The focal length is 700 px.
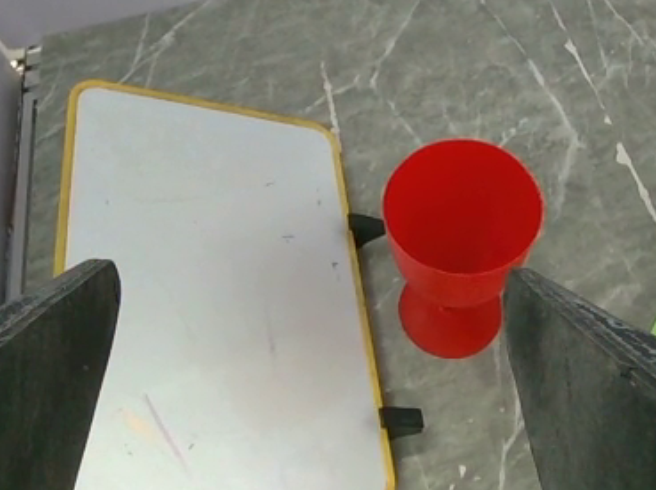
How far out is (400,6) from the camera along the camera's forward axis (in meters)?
0.661

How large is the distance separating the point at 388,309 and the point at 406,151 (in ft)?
0.465

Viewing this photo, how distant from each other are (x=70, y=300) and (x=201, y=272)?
337 mm

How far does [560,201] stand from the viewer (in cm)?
54.9

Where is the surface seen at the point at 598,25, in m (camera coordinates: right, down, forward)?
(0.246, -0.200, 0.622)

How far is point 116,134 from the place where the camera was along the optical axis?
1.567 feet

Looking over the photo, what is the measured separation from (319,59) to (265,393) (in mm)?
337

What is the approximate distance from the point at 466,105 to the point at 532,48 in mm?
87

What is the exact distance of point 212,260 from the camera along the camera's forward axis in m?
0.465

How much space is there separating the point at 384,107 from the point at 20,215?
0.344 m

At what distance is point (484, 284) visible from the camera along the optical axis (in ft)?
1.207

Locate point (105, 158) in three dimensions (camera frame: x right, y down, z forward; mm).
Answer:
(-150, -58, 464)

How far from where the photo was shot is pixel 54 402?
0.382ft

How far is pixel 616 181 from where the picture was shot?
0.551 metres

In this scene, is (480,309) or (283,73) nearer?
(480,309)

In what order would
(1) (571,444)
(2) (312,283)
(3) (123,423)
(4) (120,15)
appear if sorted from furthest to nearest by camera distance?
(4) (120,15) → (2) (312,283) → (3) (123,423) → (1) (571,444)

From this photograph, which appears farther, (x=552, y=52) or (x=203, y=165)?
(x=552, y=52)

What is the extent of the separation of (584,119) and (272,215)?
278mm

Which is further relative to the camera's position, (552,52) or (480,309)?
(552,52)

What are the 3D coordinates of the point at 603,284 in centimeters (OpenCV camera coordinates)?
(20.2, 2.9, 51.6)

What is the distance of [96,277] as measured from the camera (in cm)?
13.6

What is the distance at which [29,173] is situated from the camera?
2.096 ft

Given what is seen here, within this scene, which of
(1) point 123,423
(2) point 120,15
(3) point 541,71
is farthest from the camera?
(2) point 120,15
